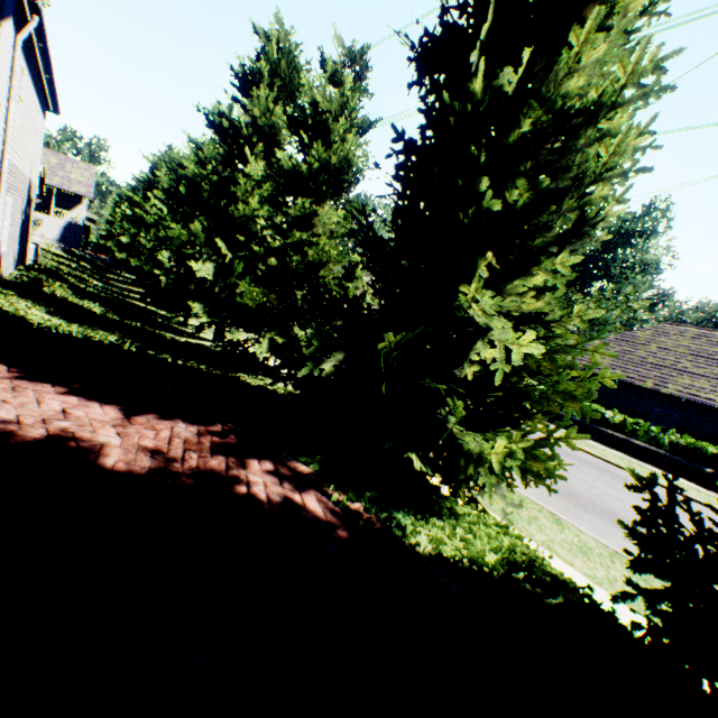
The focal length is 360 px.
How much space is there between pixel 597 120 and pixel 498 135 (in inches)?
45.1

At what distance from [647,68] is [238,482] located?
6315 mm

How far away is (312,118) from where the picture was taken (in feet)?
29.6

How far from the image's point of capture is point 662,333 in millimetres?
22891

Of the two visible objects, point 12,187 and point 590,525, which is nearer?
point 590,525

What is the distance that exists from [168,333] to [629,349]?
25.8 m

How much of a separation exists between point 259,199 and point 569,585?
44.5 ft

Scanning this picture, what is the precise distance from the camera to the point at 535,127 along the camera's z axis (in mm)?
4281

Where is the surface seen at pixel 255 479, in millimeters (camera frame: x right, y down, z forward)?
(-1181, 1373, 4086)

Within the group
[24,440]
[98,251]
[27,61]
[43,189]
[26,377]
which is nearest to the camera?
[24,440]

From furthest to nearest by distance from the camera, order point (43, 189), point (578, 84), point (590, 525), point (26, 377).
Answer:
point (43, 189) > point (590, 525) > point (26, 377) > point (578, 84)

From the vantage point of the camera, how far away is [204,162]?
1734cm

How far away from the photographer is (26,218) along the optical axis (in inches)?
549

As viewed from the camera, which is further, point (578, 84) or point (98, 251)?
point (98, 251)

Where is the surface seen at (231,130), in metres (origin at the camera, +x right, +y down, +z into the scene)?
(-4.44, -7.96, 12.52)

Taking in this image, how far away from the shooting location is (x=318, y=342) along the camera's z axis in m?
4.59

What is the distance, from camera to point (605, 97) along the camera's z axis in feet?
14.0

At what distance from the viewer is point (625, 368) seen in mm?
21375

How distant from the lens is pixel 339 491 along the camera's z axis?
411cm

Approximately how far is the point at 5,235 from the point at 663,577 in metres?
16.5

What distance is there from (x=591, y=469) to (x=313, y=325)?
12.1m

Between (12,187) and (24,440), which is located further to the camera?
(12,187)

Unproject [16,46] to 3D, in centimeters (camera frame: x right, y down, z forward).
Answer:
(-803, -732, 841)
